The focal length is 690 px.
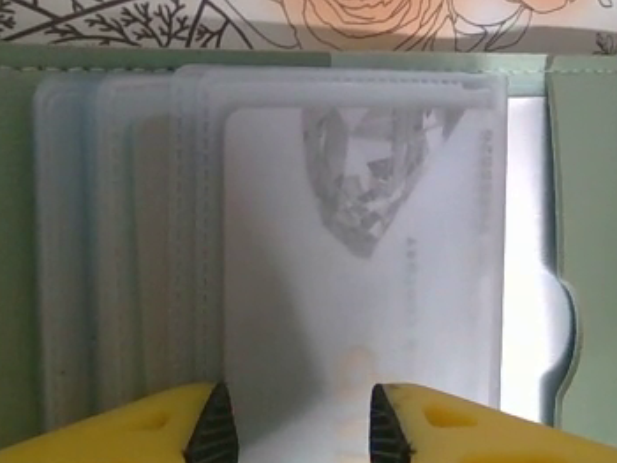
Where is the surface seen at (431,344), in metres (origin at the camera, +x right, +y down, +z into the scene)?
(0.020, 0.019, 0.118)

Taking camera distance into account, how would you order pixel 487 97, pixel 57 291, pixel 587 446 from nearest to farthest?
pixel 587 446, pixel 57 291, pixel 487 97

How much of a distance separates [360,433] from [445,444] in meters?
0.041

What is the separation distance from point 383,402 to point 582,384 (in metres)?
0.072

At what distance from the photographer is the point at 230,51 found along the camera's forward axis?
0.337 feet

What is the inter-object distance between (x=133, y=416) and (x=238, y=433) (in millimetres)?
25

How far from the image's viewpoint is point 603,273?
14.1cm

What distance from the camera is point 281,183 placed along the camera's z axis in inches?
3.91

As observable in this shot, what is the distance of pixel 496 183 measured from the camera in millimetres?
121

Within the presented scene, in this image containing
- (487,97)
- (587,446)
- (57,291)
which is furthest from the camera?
(487,97)

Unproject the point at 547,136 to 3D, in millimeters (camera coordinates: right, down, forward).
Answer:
(45, -18, 130)

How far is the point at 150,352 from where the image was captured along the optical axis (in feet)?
0.322

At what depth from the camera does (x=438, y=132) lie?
11.2 centimetres

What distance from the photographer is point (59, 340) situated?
0.312 feet

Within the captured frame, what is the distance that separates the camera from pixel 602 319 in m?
0.142

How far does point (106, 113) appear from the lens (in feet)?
0.300

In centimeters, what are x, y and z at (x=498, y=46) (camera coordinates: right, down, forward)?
(3.6, -3.5, 12.9)

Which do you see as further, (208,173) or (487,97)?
(487,97)

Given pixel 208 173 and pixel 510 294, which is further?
pixel 510 294

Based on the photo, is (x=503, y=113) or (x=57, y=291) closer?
(x=57, y=291)

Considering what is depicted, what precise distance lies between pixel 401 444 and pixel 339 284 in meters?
0.033

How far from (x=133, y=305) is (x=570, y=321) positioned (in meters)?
0.089
